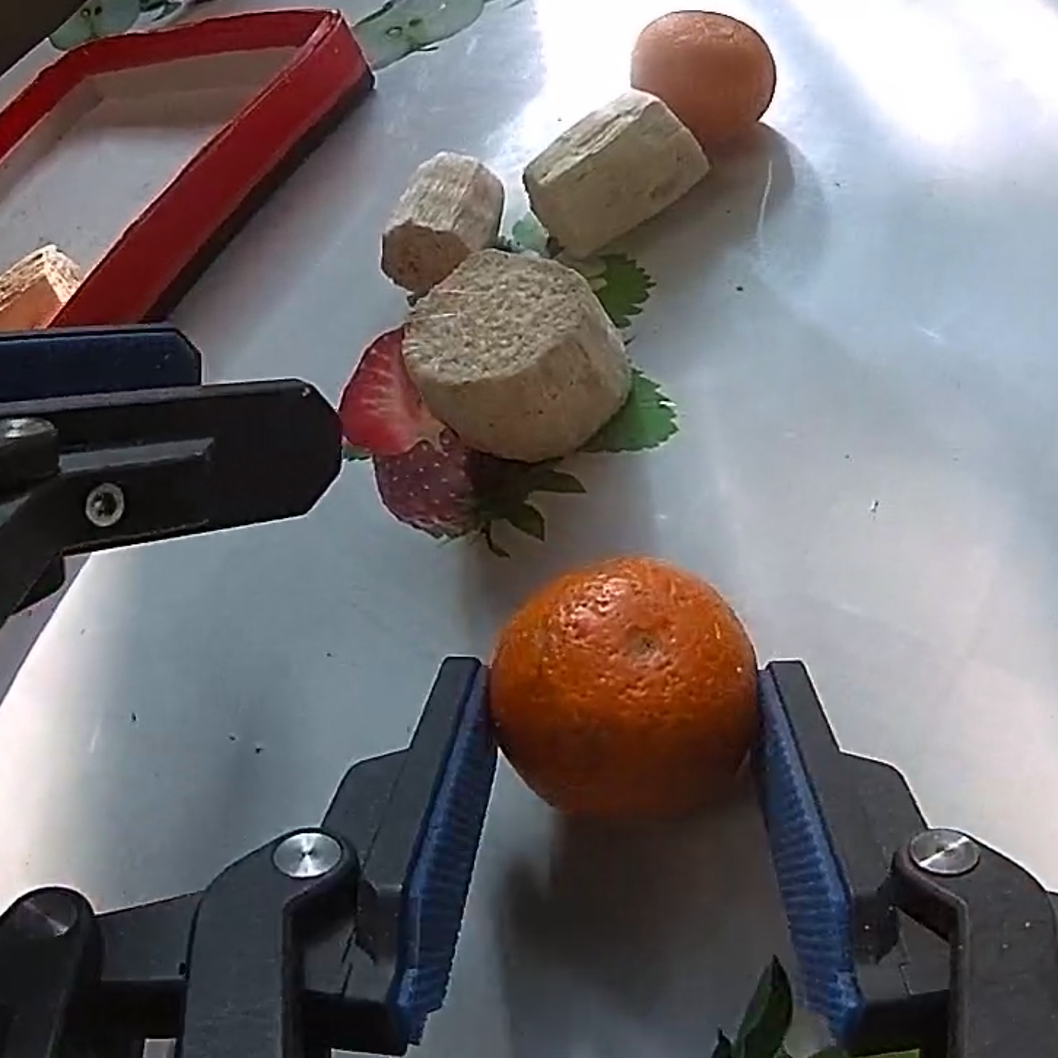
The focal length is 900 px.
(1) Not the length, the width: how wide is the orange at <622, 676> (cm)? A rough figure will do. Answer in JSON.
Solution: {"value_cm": 3}
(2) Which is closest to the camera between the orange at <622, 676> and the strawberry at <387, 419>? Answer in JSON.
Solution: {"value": "orange"}
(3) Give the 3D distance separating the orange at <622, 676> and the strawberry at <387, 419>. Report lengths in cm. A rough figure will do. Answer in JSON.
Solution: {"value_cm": 10}
